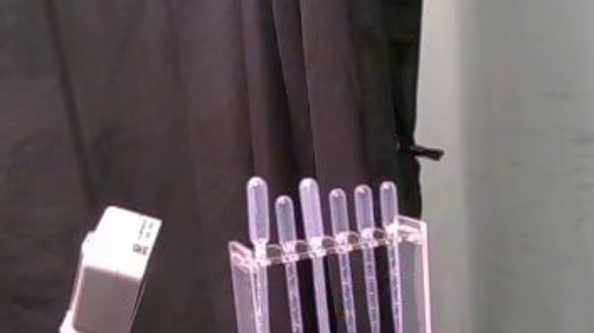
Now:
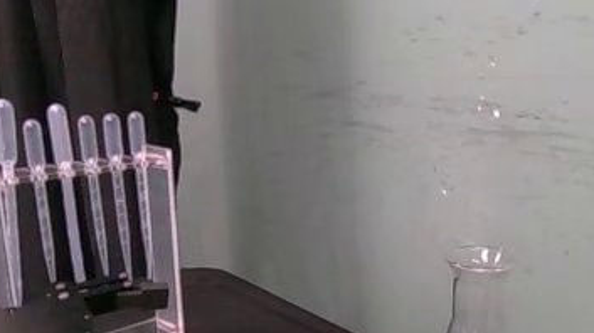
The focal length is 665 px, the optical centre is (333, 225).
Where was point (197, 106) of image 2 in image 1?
[440, 155]
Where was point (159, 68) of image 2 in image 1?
[402, 118]
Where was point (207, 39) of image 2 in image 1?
[450, 84]
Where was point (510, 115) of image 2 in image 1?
out of view
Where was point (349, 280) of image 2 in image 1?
out of view
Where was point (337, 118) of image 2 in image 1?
out of view
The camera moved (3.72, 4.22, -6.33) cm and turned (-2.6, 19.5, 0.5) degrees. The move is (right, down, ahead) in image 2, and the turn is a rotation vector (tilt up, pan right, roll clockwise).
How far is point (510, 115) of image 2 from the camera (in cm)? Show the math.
Same point in image 1: out of view, so can't triangulate
Depth by eye ≈ 78.4 cm
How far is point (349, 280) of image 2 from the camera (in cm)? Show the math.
Same point in image 1: out of view, so can't triangulate
Depth by eye ≈ 108.9 cm
